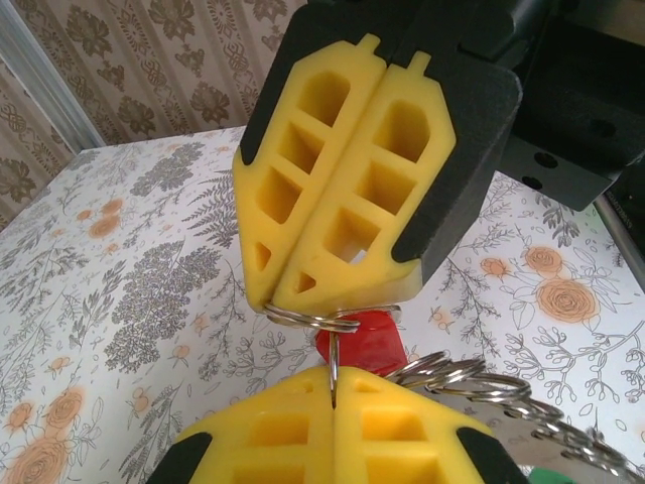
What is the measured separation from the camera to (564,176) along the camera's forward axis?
0.355 ft

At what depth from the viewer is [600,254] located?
0.31m

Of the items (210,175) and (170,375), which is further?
(210,175)

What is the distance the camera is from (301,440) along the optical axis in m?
0.07

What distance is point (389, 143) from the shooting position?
0.277ft

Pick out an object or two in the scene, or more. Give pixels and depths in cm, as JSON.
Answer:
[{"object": "counter", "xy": [121, 262], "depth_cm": 42.6}]

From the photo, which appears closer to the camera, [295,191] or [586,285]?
[295,191]

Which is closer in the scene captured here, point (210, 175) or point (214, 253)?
point (214, 253)

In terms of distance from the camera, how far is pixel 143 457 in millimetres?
268

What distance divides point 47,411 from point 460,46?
1.256 ft

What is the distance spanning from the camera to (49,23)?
581 mm

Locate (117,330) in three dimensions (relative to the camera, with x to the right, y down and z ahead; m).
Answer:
(-0.191, 0.080, 0.357)

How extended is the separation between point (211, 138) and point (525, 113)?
0.56m

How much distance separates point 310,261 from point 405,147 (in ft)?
0.11

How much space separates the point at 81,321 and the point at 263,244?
369mm

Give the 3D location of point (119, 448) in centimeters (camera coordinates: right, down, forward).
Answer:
(-14.7, 14.6, 27.6)

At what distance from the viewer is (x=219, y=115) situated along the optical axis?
0.66 metres

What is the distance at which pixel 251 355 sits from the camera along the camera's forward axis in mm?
309
